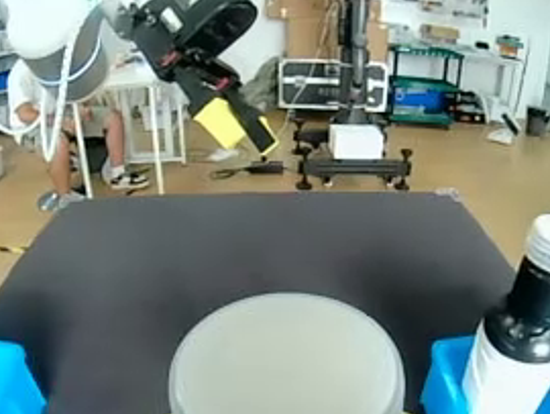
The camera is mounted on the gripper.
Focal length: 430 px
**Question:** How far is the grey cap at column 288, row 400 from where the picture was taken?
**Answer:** about 6.7 centimetres

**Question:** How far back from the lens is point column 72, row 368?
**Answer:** about 36.9 centimetres

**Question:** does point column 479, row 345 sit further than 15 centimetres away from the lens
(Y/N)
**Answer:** Y

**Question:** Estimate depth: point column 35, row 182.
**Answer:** about 277.7 centimetres

